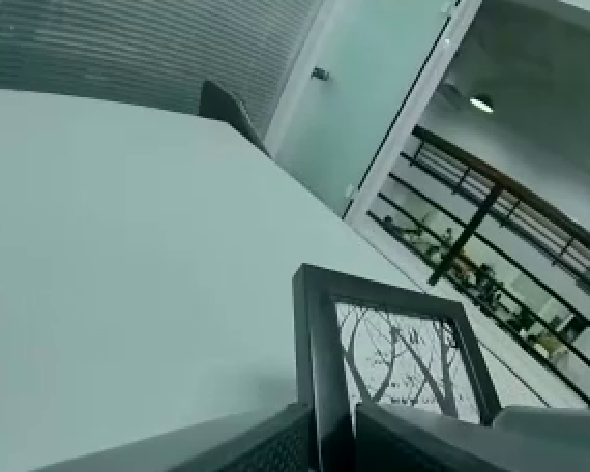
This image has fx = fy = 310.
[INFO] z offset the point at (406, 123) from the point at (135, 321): 71.6in.
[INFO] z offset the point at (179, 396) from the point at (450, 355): 0.9in.
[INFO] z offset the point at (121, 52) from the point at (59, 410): 30.2in.
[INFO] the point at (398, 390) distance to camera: 4.9in.
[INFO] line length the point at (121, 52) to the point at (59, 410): 44.2in.
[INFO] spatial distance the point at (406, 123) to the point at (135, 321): 86.0in.
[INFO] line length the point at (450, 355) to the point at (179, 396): 6.0in.
